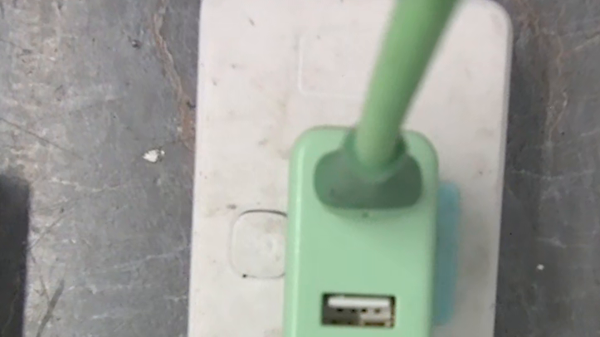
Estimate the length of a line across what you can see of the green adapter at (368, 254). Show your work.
True size ≈ 2.5 cm
Edges: (286, 251), (436, 257)
Apparent size = √((436 − 286)² + (257 − 251)²) = 150 px
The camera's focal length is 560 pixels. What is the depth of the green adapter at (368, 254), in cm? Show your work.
Distance = focal length × true size / apparent size = 560 × 2.5 / 150 = 9.3 cm
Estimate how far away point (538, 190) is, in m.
0.172
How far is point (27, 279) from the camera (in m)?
0.165
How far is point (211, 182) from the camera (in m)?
0.137
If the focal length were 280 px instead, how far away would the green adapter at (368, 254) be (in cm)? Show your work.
Distance = focal length × true size / apparent size = 280 × 2.5 / 150 = 4.7 cm
